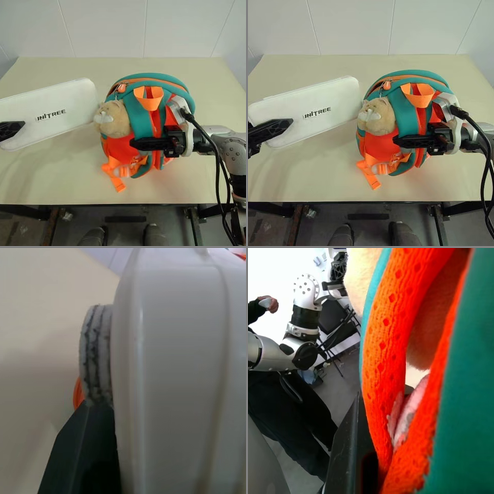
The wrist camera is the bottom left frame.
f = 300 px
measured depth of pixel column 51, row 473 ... 0.06 m.
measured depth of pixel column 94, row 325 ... 0.06 m.
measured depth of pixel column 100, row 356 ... 0.06 m.
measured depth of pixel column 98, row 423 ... 0.07 m.
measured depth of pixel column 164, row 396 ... 0.06 m.
